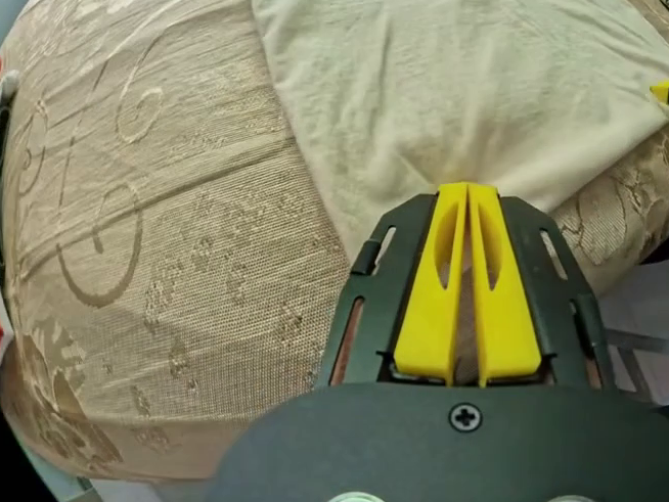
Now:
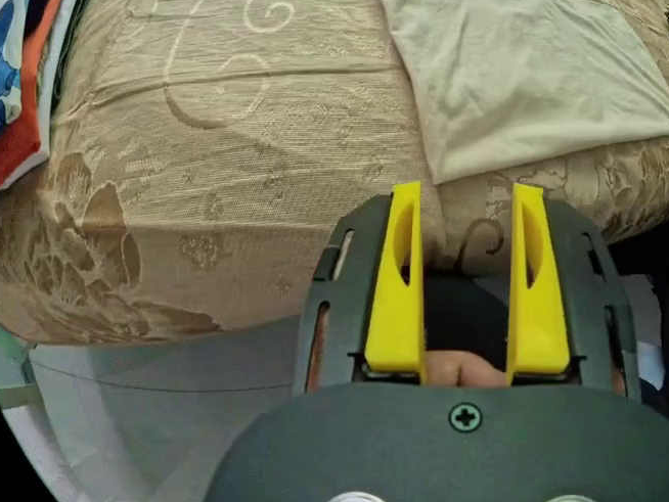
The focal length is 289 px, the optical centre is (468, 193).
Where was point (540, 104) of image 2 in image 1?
[521, 130]
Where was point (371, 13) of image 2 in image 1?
[257, 64]
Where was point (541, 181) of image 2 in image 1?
hidden
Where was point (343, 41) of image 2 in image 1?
[220, 122]
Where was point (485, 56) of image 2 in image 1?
[424, 78]
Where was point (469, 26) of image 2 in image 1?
[394, 37]
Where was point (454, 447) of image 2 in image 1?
on the gripper
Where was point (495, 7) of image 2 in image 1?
out of view
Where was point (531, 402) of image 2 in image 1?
on the gripper
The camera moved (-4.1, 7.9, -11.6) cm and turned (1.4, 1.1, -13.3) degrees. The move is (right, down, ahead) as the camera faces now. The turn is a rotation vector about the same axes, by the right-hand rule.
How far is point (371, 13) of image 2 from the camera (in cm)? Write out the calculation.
Same point in image 1: (257, 64)
Lens distortion: too large to triangulate
Depth ≈ 32.1 cm
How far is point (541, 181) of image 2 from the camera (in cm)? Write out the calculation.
Same point in image 1: hidden, so can't triangulate
Depth ≈ 34.5 cm
